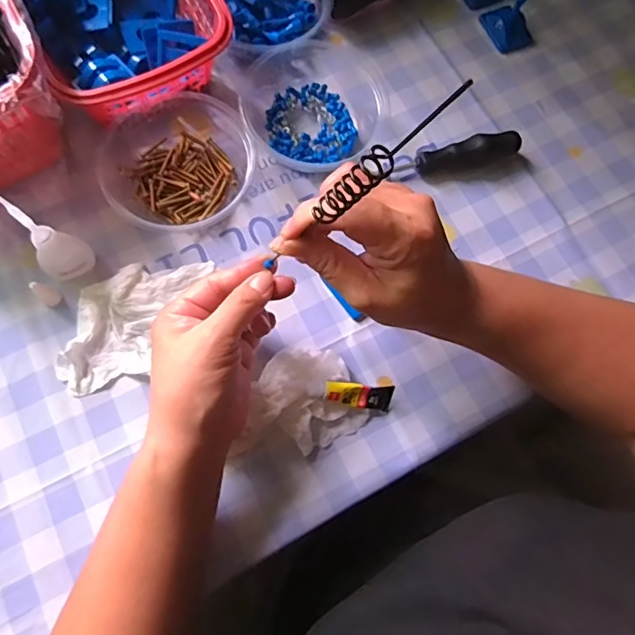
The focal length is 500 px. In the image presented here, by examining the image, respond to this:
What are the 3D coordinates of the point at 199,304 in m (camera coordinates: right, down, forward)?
(-0.076, -0.009, 0.312)

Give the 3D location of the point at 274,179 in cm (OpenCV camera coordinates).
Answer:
(-3.7, -11.7, 40.9)

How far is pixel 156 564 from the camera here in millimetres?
277

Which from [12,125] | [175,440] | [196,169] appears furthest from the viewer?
[196,169]

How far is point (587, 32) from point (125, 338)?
0.501 metres

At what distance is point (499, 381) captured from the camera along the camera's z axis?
1.279 ft

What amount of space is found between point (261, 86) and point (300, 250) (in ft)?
0.781

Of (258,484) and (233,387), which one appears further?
(258,484)

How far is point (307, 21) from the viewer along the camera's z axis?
421 millimetres

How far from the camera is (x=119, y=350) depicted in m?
0.363

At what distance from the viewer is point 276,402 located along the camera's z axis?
351 mm

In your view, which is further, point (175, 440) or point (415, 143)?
point (415, 143)

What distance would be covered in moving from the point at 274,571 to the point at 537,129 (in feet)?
1.604

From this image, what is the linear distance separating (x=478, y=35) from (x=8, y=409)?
51.2 centimetres

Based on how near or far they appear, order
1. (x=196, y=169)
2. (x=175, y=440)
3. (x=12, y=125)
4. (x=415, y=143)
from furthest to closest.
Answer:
(x=415, y=143)
(x=196, y=169)
(x=12, y=125)
(x=175, y=440)

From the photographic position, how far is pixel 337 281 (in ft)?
0.906

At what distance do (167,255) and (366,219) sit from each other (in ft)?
0.662

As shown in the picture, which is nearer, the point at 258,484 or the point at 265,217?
the point at 258,484

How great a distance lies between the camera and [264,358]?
381 mm

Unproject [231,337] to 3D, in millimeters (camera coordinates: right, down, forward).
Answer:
(-51, 11, 287)

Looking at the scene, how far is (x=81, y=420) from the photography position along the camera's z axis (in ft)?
1.155

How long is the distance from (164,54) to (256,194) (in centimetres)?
14.4

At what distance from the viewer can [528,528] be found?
292 millimetres
